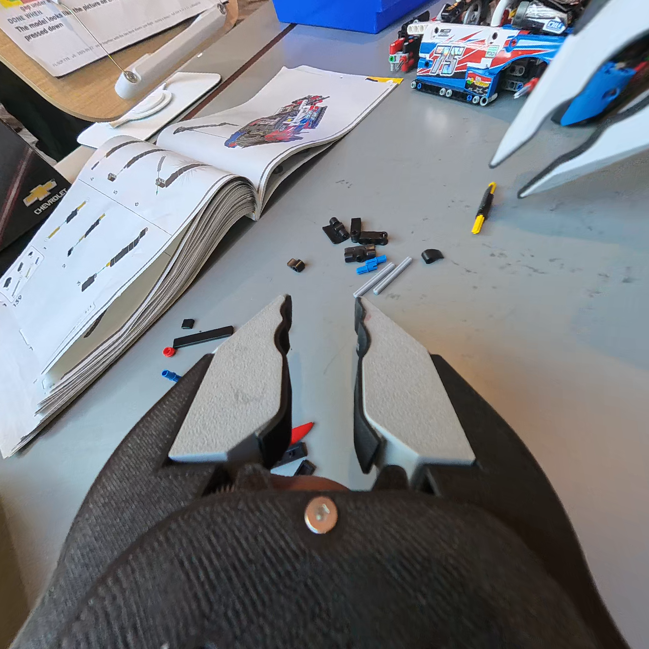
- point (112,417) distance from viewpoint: 7.6in.
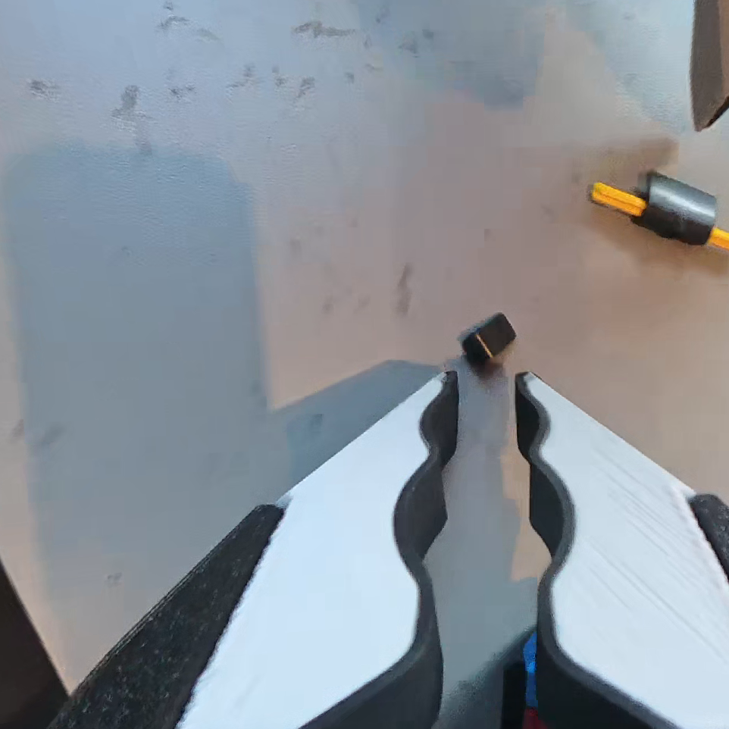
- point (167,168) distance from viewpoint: 6.3in.
